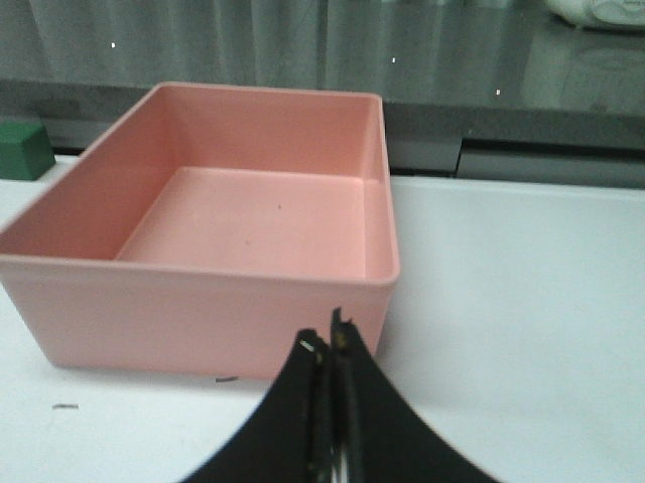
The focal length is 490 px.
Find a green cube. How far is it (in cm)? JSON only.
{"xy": [25, 148], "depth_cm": 53.4}
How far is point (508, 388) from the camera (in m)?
0.34
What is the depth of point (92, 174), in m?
0.40
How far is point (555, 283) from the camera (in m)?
0.44
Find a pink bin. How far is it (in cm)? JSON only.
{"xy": [209, 231], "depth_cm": 47.8}
